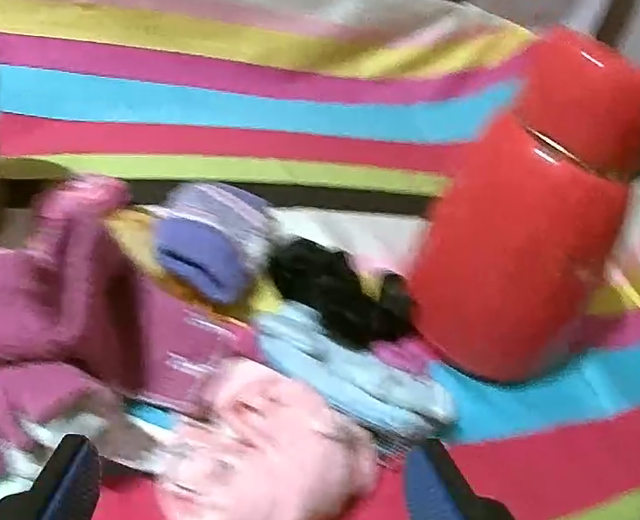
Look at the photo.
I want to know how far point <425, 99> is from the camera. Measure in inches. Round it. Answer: Looks like 26 in.
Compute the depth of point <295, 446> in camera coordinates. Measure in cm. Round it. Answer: It's roughly 23 cm from the lens.
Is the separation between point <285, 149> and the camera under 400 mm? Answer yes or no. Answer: No.
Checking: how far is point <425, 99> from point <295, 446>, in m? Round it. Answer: Around 0.54 m, point to point.
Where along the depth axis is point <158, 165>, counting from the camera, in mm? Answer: Roughly 473 mm.
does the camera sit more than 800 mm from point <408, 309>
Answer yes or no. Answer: No.
